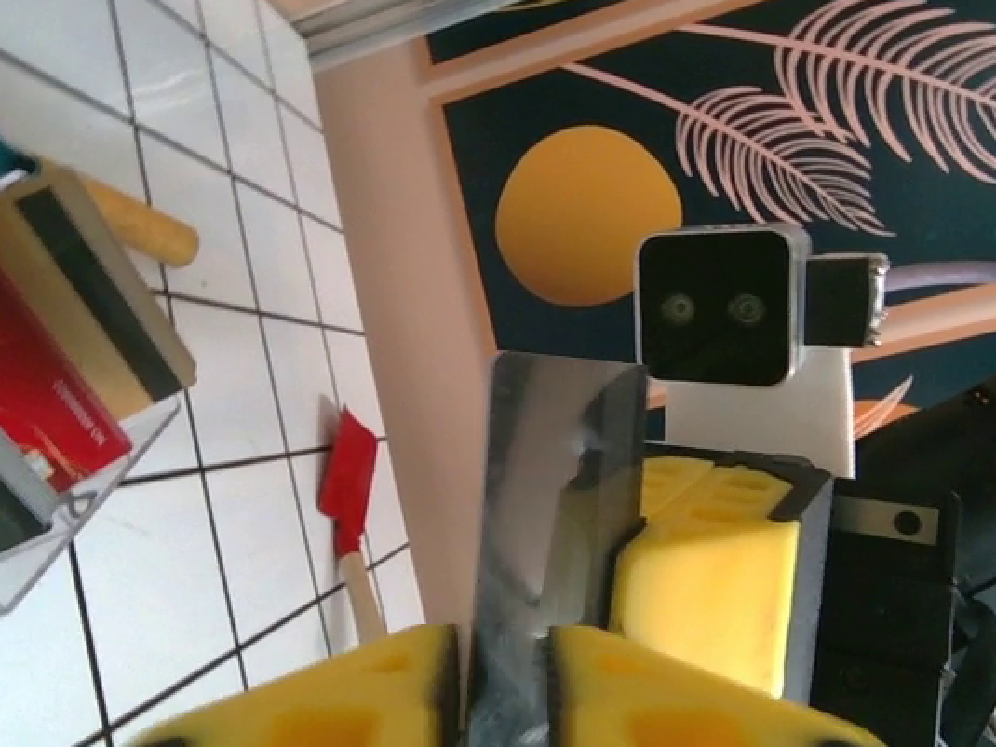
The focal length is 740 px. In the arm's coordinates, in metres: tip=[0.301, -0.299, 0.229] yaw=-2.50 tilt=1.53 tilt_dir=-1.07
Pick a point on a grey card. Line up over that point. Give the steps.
Grey card: at (542, 556)
Going straight down, the gripper lands at: (502, 658)
Offset right in the picture ≈ -0.006 m, after correcting for the viewing angle (in raw pixels, the point is right of the landing spot)
Offset up in the picture ≈ 0.011 m
Picture right, in the arm's axes = (cos(yaw), sin(yaw)) = (cos(-2.50), sin(-2.50)) = (-0.801, -0.598)
Picture up, in the arm's axes = (-sin(yaw), cos(yaw)) = (0.598, -0.801)
Move = offset right · picture right + offset up · picture up = -0.006 · (-0.801, -0.598) + 0.011 · (0.598, -0.801) = (0.011, -0.005) m
New position = tip + move = (0.301, -0.299) + (0.011, -0.005) = (0.312, -0.304) m
Length of the move = √(0.011² + (-0.005)²) = 0.012 m
Lined up before moving (within 0.02 m)? 0.012 < 0.02, so yes
